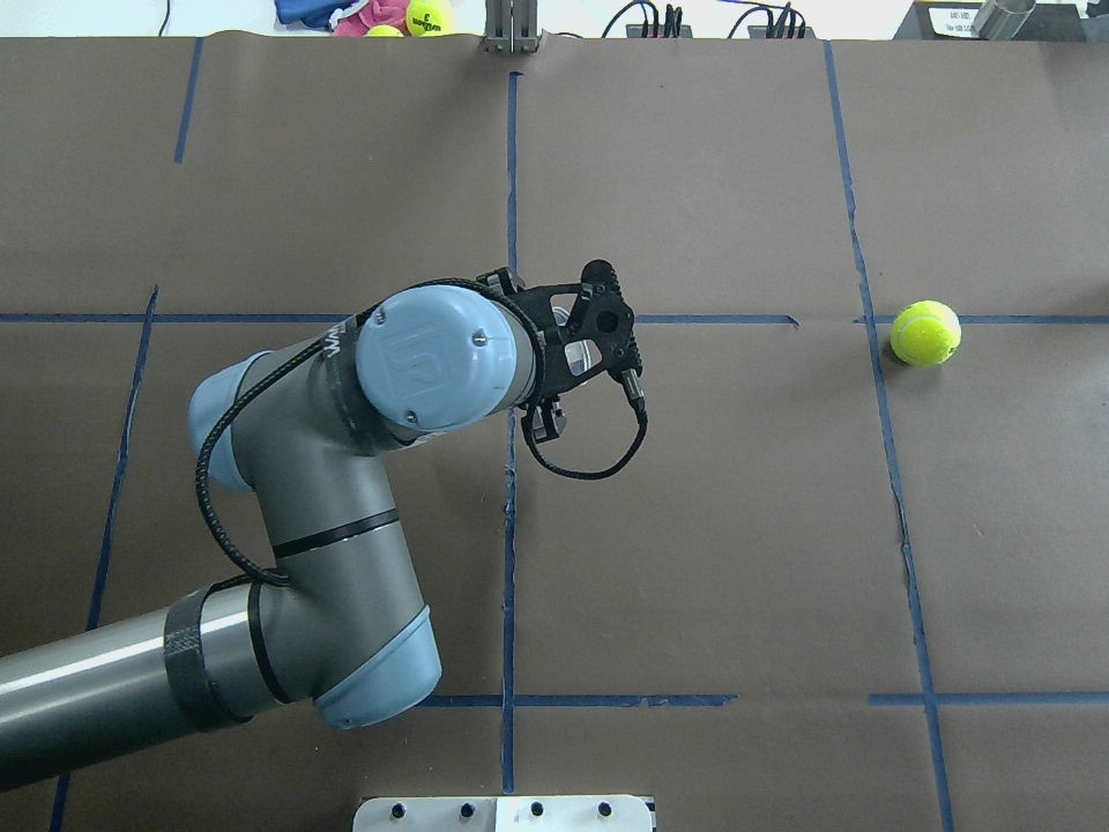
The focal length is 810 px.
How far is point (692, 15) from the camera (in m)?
1.193
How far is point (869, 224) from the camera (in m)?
0.939
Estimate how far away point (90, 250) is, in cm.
92.8
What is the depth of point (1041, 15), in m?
1.093
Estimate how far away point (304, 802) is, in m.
0.723
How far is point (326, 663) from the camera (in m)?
0.449
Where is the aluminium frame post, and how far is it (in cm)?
(511, 26), 99.1 cm
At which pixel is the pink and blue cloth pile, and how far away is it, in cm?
(337, 17), 115.7 cm
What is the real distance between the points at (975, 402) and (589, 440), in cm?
41.5
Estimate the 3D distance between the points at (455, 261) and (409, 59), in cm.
30.1
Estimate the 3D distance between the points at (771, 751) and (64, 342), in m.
0.842
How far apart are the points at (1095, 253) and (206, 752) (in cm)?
108.8
